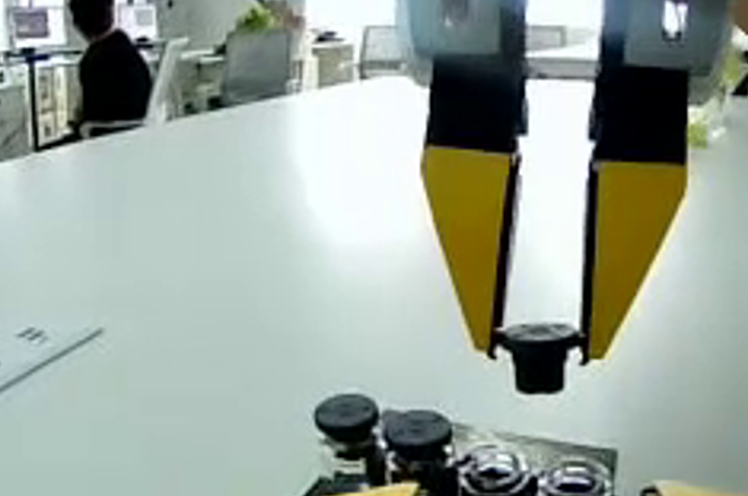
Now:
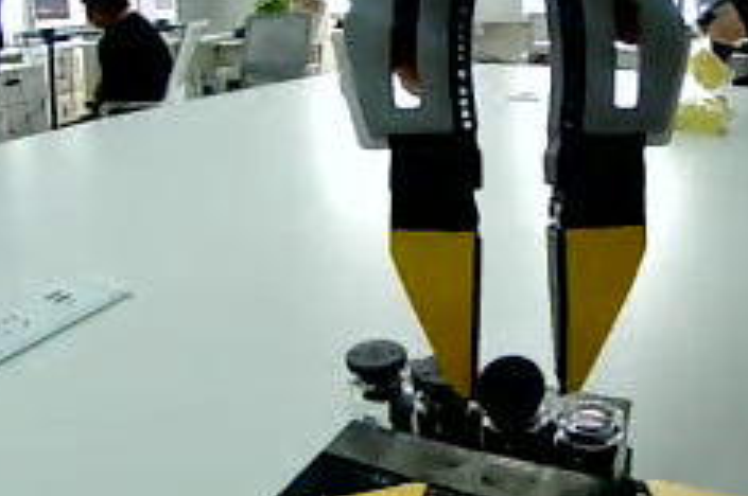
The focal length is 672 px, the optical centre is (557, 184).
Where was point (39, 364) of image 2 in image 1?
[17, 404]
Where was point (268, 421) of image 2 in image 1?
[250, 465]
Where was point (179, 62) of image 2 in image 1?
[160, 80]
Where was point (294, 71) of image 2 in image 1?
[276, 88]
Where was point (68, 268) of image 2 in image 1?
[44, 303]
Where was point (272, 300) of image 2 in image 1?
[252, 333]
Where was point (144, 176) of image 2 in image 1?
[123, 202]
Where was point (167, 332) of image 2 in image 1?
[145, 369]
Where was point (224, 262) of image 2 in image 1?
[203, 293]
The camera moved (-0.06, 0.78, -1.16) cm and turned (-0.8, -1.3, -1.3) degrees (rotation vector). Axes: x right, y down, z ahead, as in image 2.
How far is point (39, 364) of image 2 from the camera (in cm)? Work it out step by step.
Match in image 1: (17, 404)
Lens distortion: too large to triangulate
Depth by eye ≈ 25.3 cm
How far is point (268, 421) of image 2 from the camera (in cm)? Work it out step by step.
Match in image 1: (250, 465)
Lens distortion: too large to triangulate
Depth by eye ≈ 24.5 cm
